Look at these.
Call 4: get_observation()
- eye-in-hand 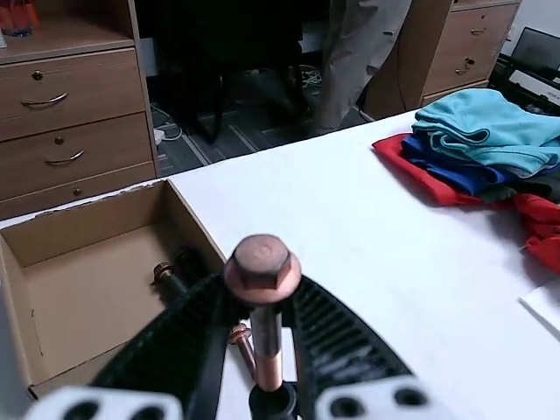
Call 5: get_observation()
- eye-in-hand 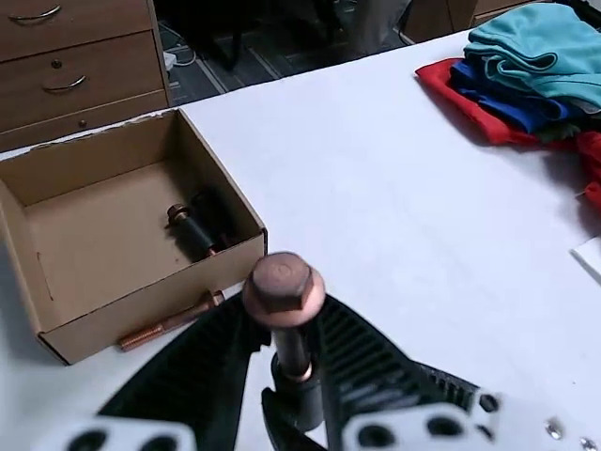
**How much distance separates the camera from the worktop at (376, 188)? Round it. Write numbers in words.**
Forty centimetres

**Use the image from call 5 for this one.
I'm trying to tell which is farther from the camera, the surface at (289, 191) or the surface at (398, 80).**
The surface at (398, 80)

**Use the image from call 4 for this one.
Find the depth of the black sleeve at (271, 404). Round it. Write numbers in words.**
Sixteen centimetres

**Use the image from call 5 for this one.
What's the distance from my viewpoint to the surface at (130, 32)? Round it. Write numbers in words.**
One hundred eight centimetres

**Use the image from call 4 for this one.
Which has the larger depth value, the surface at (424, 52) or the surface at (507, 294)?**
The surface at (424, 52)

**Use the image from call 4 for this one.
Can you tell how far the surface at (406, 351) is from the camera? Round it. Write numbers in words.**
Thirty-three centimetres

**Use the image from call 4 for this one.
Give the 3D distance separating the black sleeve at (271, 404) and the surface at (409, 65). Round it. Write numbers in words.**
One hundred ninety-seven centimetres

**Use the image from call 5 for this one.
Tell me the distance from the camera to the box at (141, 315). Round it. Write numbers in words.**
Twenty-nine centimetres

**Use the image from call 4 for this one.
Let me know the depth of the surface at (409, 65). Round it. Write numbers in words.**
One hundred eighty-seven centimetres

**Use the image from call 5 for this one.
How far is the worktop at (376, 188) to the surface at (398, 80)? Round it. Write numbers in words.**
Eighteen centimetres

